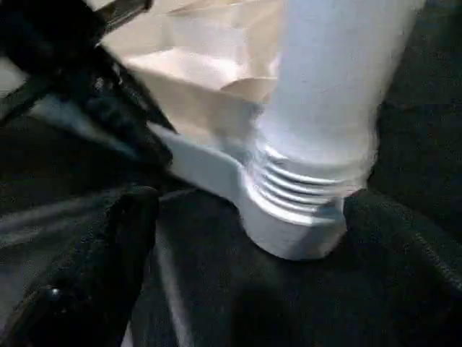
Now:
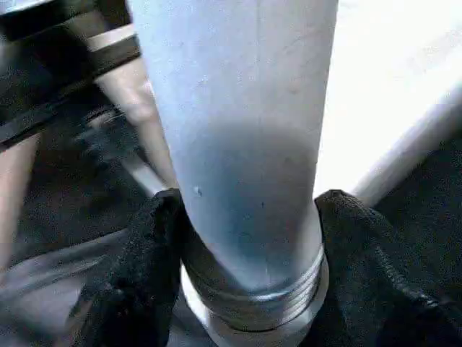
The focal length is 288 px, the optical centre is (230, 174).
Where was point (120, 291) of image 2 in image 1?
on the gripper
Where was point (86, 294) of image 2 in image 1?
on the gripper
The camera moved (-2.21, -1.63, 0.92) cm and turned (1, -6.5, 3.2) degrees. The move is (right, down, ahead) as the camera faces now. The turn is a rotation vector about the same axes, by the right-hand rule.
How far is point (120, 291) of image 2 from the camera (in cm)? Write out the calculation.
Same point in image 1: it moves with the camera, so can't triangulate
Estimated depth: about 6.1 cm
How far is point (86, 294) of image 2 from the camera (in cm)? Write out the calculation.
Same point in image 1: it moves with the camera, so can't triangulate
Estimated depth: about 6.2 cm
